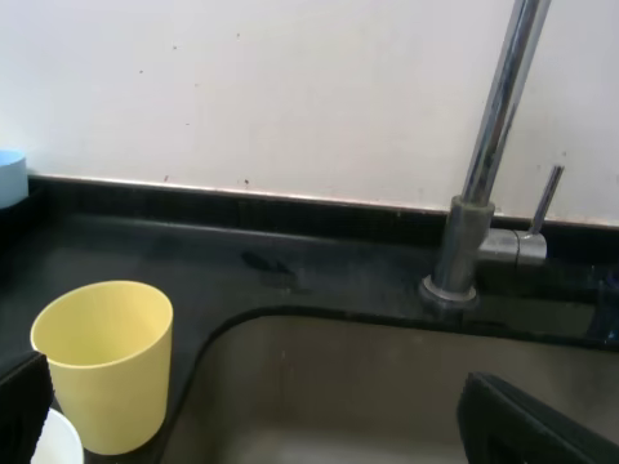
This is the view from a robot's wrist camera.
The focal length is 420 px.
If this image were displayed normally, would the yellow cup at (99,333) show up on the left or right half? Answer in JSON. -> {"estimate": "left"}
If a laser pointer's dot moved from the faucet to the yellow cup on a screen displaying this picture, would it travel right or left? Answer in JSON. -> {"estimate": "left"}
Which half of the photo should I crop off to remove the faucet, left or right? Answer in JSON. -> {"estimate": "right"}
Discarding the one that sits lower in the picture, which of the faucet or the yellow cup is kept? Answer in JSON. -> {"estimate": "the faucet"}
